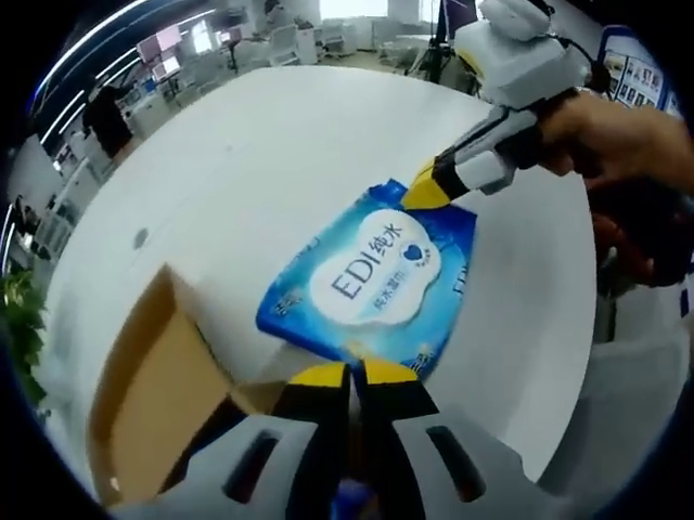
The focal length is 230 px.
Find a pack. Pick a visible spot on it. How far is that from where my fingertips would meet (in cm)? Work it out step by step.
Where the fingertips would meet: pixel (351, 346), depth ≈ 12.4 cm
Pack: pixel (374, 275), depth ≈ 15.9 cm
Forward = object depth - fingertip depth = 15.9 - 12.4 = 3.5 cm
Right of the fingertips ≈ 1.6 cm
Down from the fingertips ≈ -3.8 cm
Straight-line distance = √(forward² + right² + down²) = √(3.5² + 1.6² + (-3.8)²) = 5.4 cm
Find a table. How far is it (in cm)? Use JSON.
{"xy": [294, 140], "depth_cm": 31.0}
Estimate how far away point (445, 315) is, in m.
0.15
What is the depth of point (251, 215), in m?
0.24
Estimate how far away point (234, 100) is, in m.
0.46
